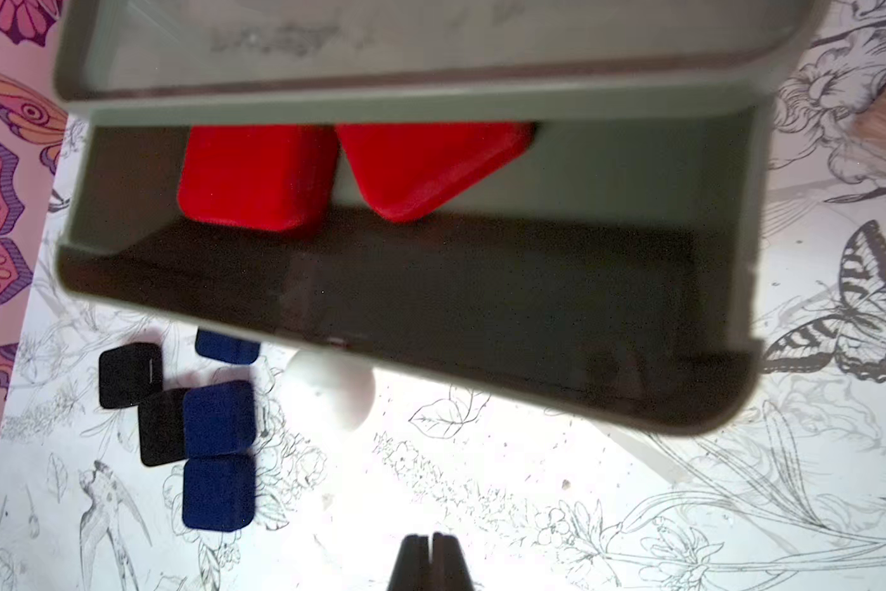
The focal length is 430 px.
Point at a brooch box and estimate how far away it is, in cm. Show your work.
Position in the image: (220, 416)
Edge pixels: (184, 422), (255, 415)
Apparent size = √((255 − 184)² + (422 − 415)²) = 71 px
Actual size ≈ 6.1 cm
Distance = focal length × actual size ÷ apparent size = 430 × 6.1 ÷ 71 = 36.9 cm
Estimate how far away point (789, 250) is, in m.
0.239
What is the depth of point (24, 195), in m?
0.547
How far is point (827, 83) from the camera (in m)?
0.241
